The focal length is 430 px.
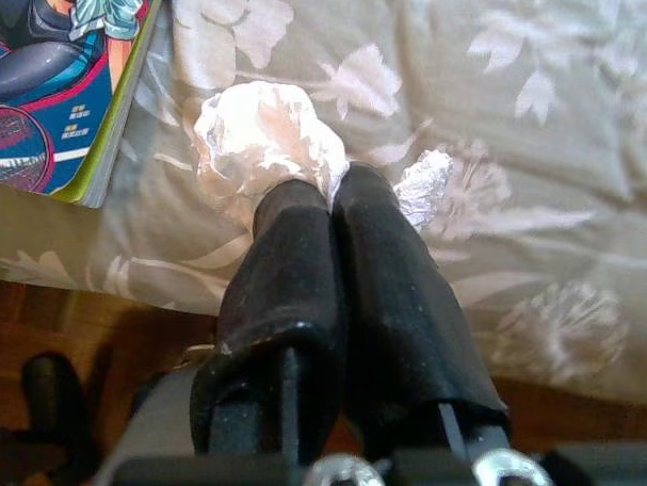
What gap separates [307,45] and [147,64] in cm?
8.3

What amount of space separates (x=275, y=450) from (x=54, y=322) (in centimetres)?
72.3

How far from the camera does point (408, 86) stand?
0.233 metres

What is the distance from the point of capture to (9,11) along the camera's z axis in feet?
0.665

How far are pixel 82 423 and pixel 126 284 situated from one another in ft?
1.716

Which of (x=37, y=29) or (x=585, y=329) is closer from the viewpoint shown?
(x=37, y=29)

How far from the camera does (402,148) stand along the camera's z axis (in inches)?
9.26

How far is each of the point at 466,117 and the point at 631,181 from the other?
10.5cm

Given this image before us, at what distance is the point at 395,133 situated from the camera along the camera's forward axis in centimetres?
23.4

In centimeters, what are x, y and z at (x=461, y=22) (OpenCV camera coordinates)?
(7.4, -12.0, 23.4)

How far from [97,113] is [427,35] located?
17.6cm

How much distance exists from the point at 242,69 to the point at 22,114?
10.8 cm

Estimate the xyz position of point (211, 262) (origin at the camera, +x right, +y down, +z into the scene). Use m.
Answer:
(-0.067, 0.012, 0.252)

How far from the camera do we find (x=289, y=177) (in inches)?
4.33

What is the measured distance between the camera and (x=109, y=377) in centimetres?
66.0

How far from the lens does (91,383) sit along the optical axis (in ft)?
2.164

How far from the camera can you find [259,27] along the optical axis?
0.731 feet

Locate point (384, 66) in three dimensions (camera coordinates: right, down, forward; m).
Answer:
(0.032, -0.095, 0.232)

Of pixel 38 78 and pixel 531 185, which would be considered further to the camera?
pixel 531 185

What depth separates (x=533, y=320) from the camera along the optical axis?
260mm
